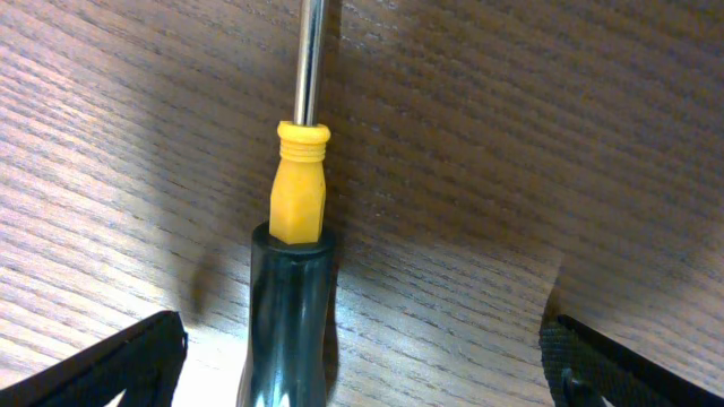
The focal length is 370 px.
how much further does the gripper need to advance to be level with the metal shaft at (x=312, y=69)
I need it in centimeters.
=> 0.9 cm.
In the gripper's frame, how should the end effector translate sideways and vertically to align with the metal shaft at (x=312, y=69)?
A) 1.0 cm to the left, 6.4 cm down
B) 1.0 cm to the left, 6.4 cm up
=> B
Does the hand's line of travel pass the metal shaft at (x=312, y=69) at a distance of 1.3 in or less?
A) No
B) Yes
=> A
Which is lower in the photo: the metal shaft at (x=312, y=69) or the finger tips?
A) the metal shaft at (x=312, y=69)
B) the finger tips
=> B
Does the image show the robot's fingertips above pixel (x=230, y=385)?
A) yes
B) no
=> A
